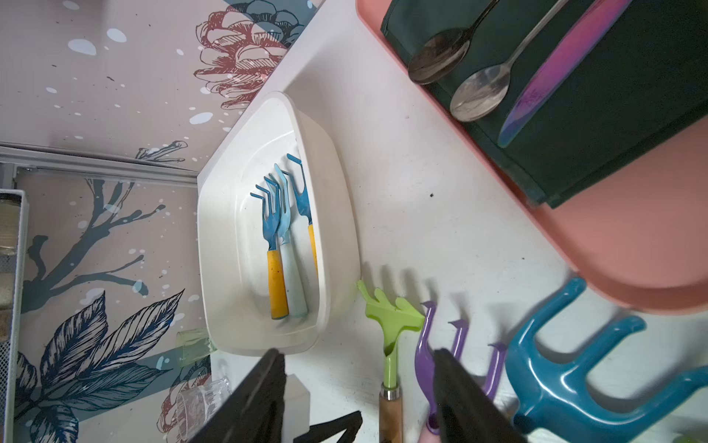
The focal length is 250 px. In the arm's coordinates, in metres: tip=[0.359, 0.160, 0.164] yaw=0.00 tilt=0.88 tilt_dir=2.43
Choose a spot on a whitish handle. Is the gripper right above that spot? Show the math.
Whitish handle: at (293, 283)
Spot straight below the gripper: (482, 293)
Offset right in the picture: about -0.270 m
Offset up in the picture: about -0.026 m, ignoring height (the point only appears above the landing spot because of the viewpoint)
Picture right, in the arm's axes = (cos(yaw), sin(yaw)) = (cos(0.00), sin(0.00)) = (1.000, 0.000)
Picture up, in the arm's axes = (-sin(yaw), cos(yaw)) = (0.000, 1.000)
Move = offset right * picture right + offset up * picture up = -0.270 * (1.000, 0.000) + (-0.026) * (0.000, 1.000) = (-0.270, -0.026) m
Target = tip + move = (0.359, 0.160) + (-0.270, -0.026) = (0.089, 0.134) m
Length of the move = sqrt((-0.270)^2 + (-0.026)^2) = 0.271 m
Lined up (within 0.02 m)? 0.271 >= 0.02, so no
